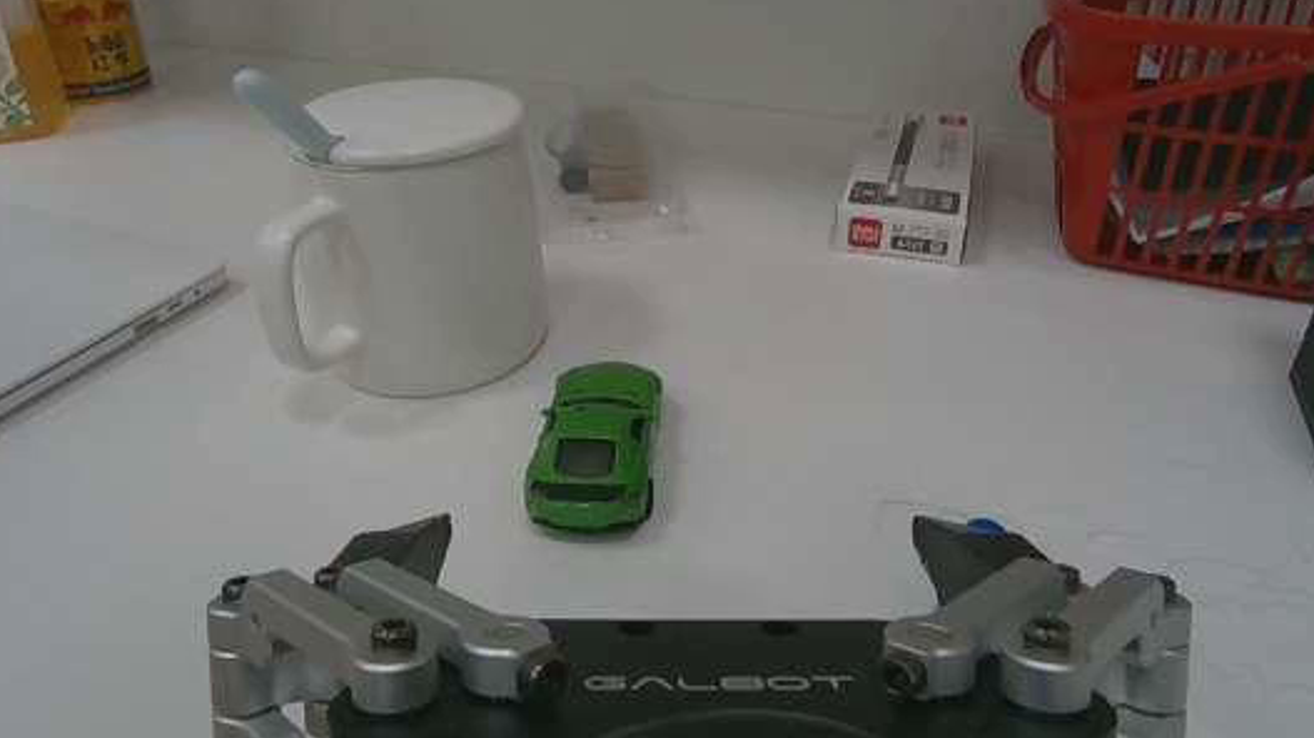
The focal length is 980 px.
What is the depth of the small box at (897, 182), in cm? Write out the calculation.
Physical span ≈ 5.7 cm
Edges: (850, 177), (971, 192)
Span in pixels = √((971 - 850)² + (192 - 177)²) = 122 px
Depth = focal length × physical span / span in pixels = 980 × 5.7 / 122 = 45.8 cm
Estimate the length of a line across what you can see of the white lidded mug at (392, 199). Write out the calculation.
Physical span ≈ 11.8 cm
Edges: (382, 84), (410, 397)
Span in pixels = √((410 - 382)² + (397 - 84)²) = 314 px
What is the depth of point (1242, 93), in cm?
36.8
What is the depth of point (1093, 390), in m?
0.356
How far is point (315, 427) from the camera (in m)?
0.347
